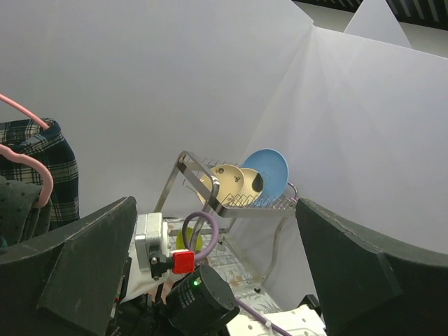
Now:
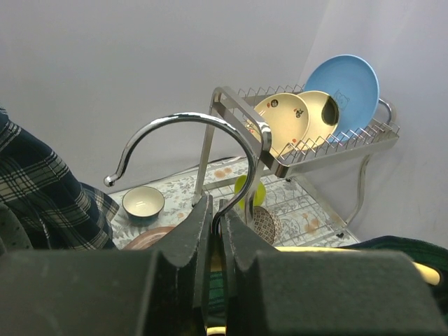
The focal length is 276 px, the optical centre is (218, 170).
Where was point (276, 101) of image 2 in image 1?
[222, 170]
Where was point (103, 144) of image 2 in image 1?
hidden
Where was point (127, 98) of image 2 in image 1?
[108, 146]
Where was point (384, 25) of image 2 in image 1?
[295, 138]
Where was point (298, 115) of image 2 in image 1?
[236, 181]
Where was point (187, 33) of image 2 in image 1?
[166, 112]
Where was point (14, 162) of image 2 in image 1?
[46, 158]
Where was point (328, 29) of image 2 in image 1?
[261, 133]
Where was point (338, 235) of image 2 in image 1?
[256, 290]
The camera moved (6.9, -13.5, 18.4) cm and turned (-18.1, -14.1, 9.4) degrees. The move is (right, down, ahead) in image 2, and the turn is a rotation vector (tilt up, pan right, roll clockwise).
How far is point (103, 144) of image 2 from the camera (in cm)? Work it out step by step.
In image 1: hidden, so can't triangulate
Depth by eye ≈ 76.2 cm
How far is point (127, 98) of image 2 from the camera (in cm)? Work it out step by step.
In image 1: (108, 146)
Lens distortion: small
Corrected for the turn = (108, 146) rotated by (18.1, 14.1, -9.4) degrees = (167, 71)
Shift in x = 167 - 127 = 40 px
Pixels from centre = 167 - 218 = -51 px
Depth = (focal length · move right - pixels from centre · move ahead) / shift = (276 · 6.9 - (-51) · 18.4) / 40 = (1904.4 - (-938.4)) / 40 = 2842.8 / 40 = 71.1 cm
